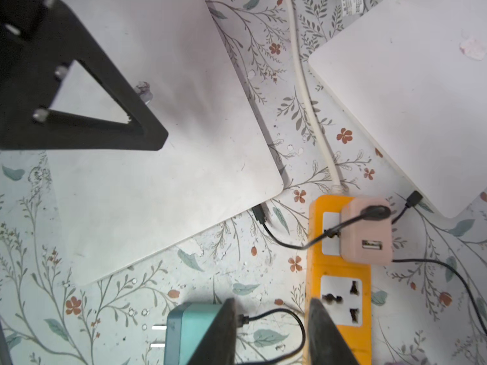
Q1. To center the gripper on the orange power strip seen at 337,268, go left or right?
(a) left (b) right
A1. b

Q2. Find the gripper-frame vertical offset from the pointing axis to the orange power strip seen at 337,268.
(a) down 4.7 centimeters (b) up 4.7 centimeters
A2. a

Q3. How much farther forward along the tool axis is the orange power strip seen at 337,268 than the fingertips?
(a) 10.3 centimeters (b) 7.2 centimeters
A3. b

